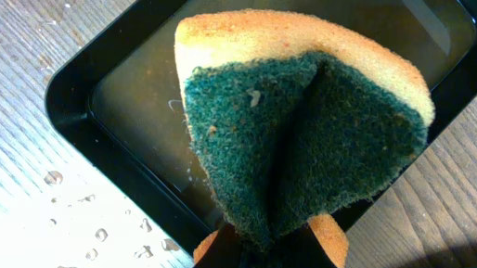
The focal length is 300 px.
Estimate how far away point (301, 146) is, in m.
0.067
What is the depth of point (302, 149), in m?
0.067
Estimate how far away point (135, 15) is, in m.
0.175
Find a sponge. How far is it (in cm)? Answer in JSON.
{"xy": [309, 106], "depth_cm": 6.4}
